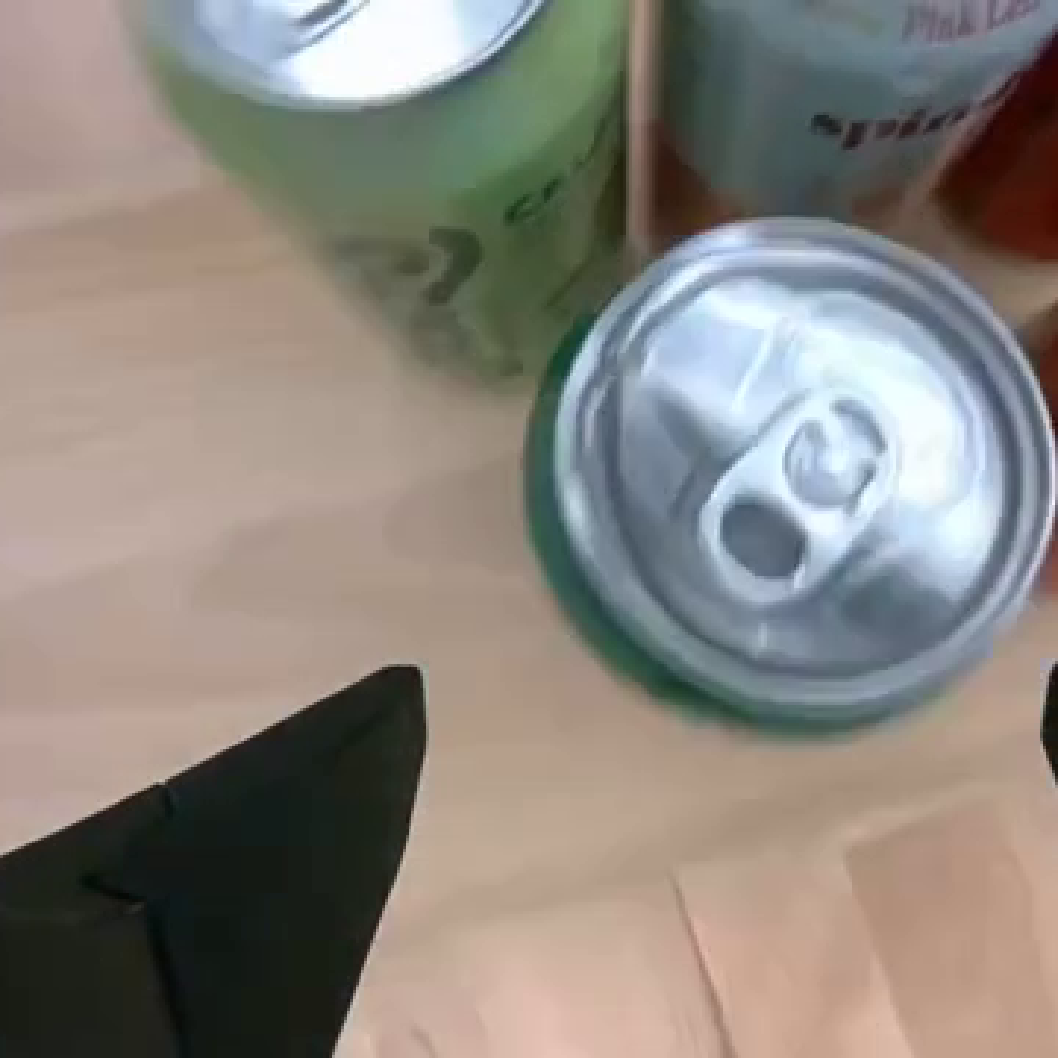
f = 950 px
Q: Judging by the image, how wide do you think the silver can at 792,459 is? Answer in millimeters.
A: 54
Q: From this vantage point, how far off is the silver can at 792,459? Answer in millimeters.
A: 101
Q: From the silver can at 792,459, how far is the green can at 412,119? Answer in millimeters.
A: 63
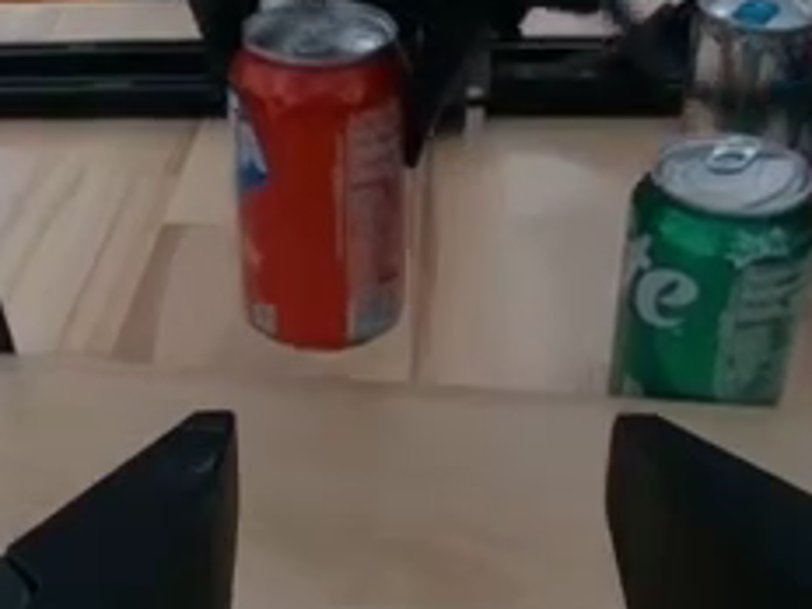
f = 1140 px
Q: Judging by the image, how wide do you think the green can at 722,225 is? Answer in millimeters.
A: 62
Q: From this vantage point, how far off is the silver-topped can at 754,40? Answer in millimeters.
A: 475
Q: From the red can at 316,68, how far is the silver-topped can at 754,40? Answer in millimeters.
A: 227
